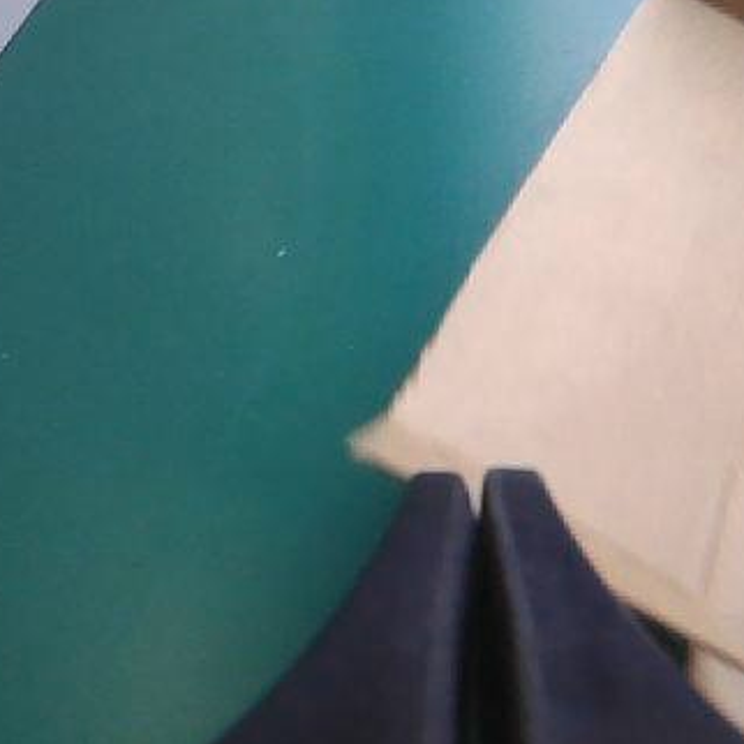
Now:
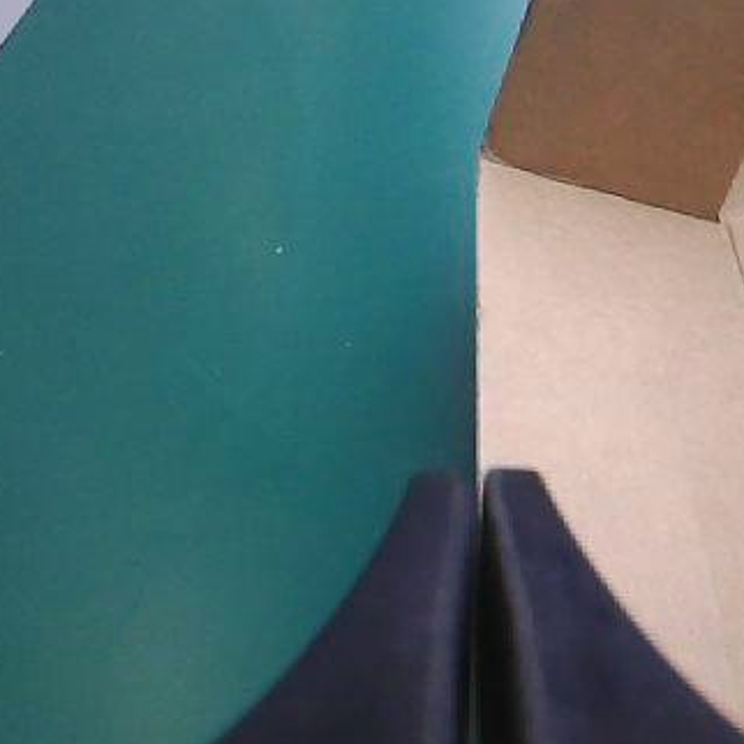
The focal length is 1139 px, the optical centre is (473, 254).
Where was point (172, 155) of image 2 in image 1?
[173, 157]
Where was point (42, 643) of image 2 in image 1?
[46, 642]
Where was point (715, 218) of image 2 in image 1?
moved
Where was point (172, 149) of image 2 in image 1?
[173, 150]
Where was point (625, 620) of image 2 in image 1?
on the gripper
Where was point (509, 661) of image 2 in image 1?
on the gripper
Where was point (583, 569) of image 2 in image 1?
on the gripper
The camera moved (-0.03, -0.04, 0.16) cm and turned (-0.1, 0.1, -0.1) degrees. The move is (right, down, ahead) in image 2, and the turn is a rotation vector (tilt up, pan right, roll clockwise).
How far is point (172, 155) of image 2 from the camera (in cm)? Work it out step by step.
In image 1: (173, 157)
Lens distortion: small
Without the rotation = (173, 157) rotated by (0.1, -0.1, 0.1) degrees = (171, 154)
Shift in x = 171 − 172 = -1 px, too small to triangulate
Depth by eye ≈ 52.7 cm
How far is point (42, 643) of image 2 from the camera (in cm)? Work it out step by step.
In image 1: (46, 642)
Lens distortion: small
Without the rotation = (46, 642) rotated by (0.1, -0.1, 0.1) degrees = (43, 639)
Shift in y = 639 − 643 = -4 px, too small to triangulate
Depth by eye ≈ 32.5 cm
